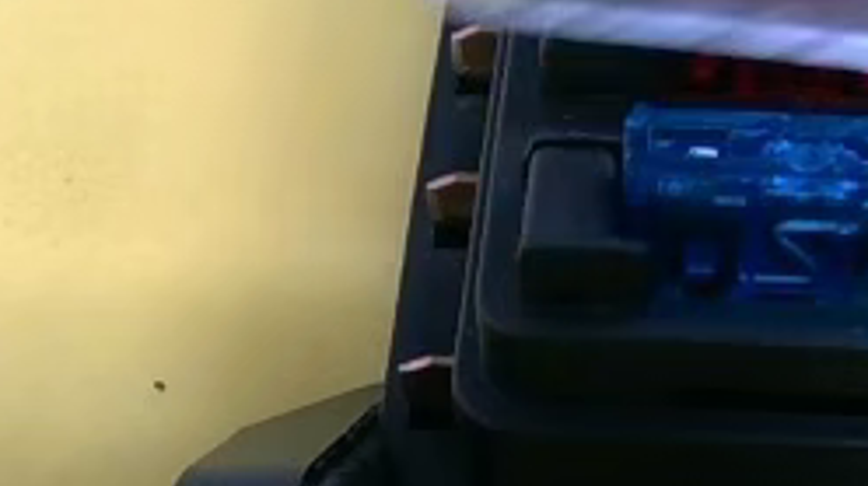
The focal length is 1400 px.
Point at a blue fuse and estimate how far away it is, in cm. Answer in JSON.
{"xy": [754, 197], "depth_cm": 7.6}
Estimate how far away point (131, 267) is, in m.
0.112
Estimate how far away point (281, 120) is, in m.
0.121
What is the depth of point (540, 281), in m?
0.078
